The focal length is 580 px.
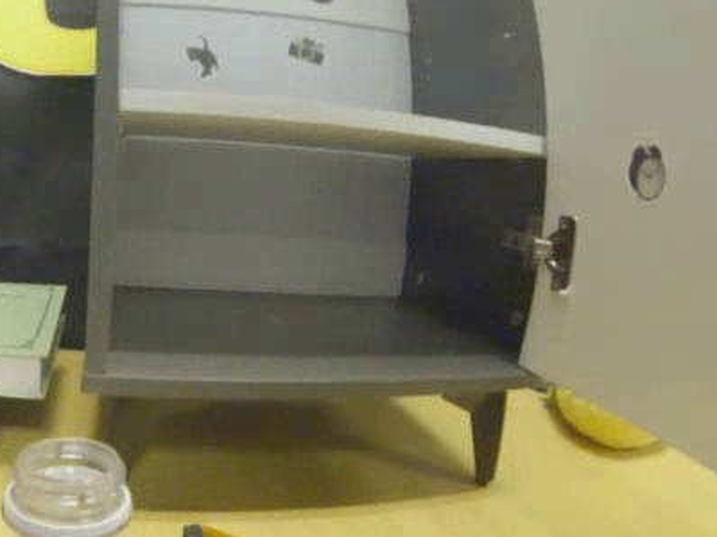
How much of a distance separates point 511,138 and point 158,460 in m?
0.455

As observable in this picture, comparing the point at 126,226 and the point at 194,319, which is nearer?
the point at 194,319

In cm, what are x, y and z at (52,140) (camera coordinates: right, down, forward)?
(-41.5, -21.1, 69.9)

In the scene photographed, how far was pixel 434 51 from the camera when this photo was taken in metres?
0.671

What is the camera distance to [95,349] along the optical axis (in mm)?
355

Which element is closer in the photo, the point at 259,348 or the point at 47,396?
the point at 259,348

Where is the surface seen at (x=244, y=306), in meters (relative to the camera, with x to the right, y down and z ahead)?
(-0.120, 0.046, 0.595)

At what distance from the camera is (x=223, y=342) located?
469 millimetres

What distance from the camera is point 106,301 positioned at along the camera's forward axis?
0.353m

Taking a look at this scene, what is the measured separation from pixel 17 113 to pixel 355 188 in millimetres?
486

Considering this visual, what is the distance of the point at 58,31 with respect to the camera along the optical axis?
0.684 metres

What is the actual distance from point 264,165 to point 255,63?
14.5 cm

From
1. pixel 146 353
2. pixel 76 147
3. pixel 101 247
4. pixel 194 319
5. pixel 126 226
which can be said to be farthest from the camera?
pixel 76 147

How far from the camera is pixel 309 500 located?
0.488 metres

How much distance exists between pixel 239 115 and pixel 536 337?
1.046ft

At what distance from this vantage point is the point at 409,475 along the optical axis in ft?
1.864

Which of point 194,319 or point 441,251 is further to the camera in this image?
point 441,251

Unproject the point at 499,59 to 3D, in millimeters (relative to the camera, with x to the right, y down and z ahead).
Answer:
(167, -224, 547)

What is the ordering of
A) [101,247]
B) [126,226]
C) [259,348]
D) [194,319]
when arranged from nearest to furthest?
[101,247], [259,348], [194,319], [126,226]

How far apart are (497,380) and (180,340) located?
0.901 feet

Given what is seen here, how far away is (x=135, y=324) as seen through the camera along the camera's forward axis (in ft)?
1.563

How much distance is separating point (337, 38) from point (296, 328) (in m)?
0.418

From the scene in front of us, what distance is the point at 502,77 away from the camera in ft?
1.795
